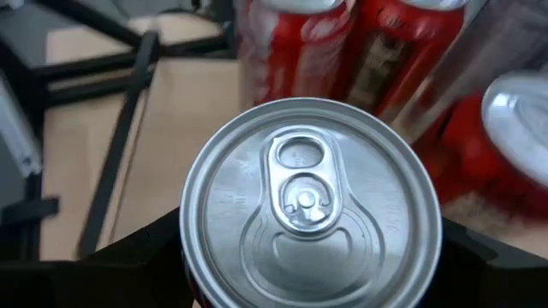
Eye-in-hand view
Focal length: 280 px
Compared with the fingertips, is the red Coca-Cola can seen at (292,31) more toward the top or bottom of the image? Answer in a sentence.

The red Coca-Cola can seen at (292,31) is closer to the top edge than the fingertips.

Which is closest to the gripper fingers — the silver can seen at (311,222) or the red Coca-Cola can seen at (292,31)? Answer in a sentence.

Considering the silver can seen at (311,222) and the red Coca-Cola can seen at (292,31), the one nearest the gripper tips turns out to be the silver can.

